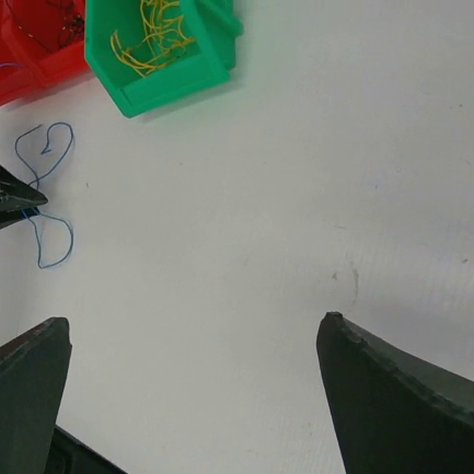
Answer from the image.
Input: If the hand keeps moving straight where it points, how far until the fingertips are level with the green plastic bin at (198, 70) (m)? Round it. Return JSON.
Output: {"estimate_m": 0.29}
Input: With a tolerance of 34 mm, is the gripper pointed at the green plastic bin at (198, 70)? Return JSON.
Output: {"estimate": false}
